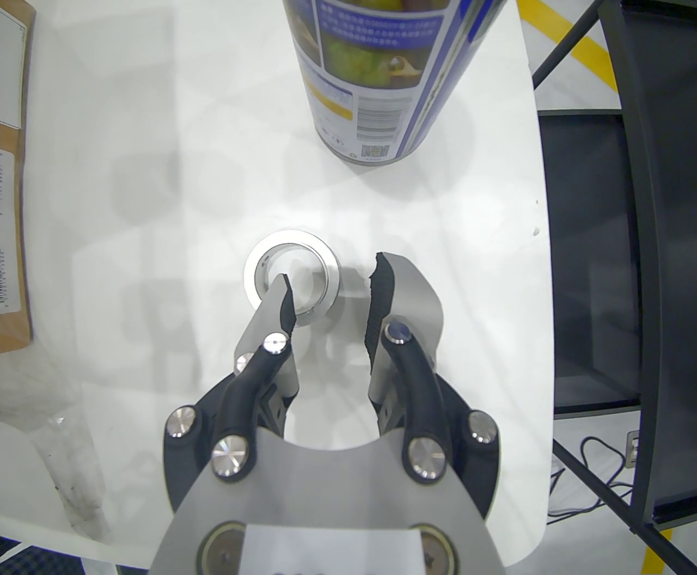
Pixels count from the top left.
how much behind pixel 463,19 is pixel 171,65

Seen from the camera, pixel 171,65 lies further off than pixel 463,19 by about 0.085 metres.

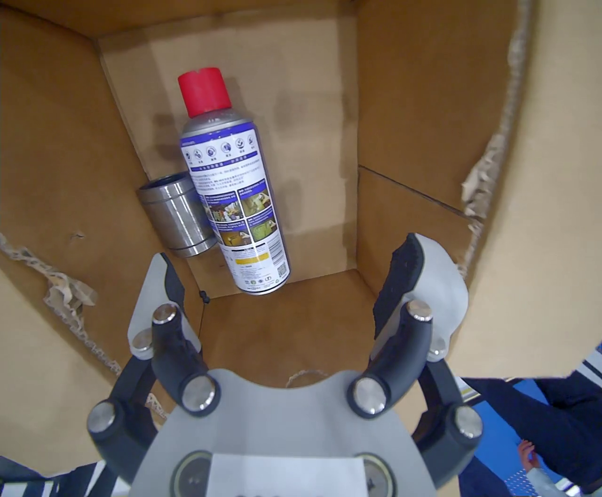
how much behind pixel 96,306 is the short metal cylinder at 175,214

Seen from the camera, the short metal cylinder at 175,214 lies further off than pixel 96,306 by about 0.071 metres.

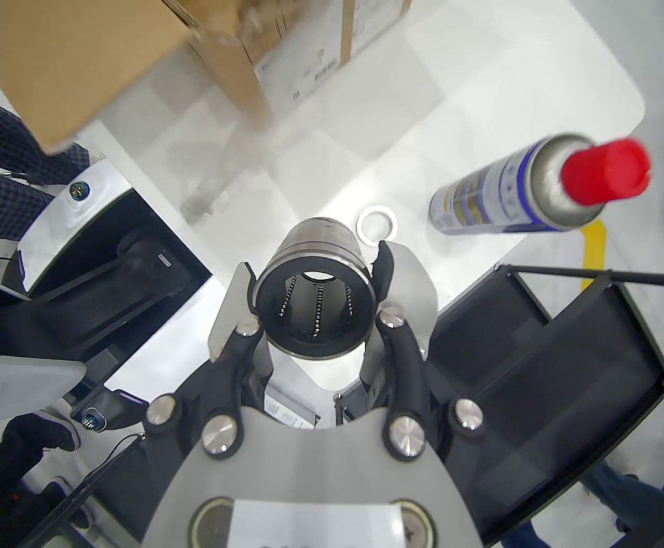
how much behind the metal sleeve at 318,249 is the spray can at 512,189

Seen from the camera, the spray can at 512,189 lies further off than the metal sleeve at 318,249 by about 0.053 metres.

